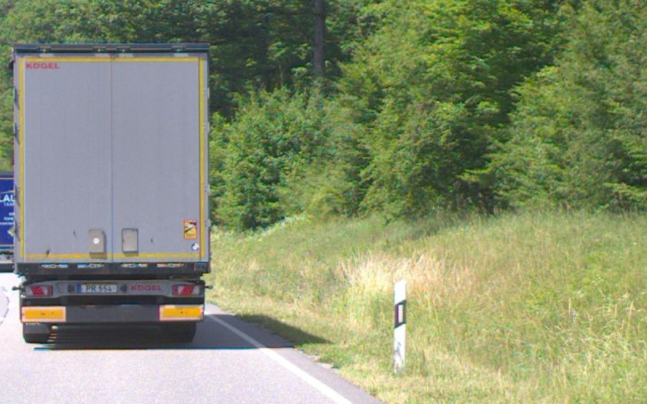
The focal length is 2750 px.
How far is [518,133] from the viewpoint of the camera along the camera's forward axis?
61.8 m

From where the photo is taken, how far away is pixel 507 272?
1811 inches

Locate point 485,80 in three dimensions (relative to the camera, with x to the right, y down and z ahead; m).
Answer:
(3.80, -2.83, 65.20)

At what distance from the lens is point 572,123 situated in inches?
2189

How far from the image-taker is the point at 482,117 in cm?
6496

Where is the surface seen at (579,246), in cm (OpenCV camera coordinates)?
(433, 75, 4692)

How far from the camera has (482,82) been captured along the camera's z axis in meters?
65.2

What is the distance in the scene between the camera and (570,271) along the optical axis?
42670 mm

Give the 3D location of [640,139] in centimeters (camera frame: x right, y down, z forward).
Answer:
(552, -109, 4833)

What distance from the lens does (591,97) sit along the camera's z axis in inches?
2164

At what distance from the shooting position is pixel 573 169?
55.5 meters

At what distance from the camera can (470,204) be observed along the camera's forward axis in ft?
239
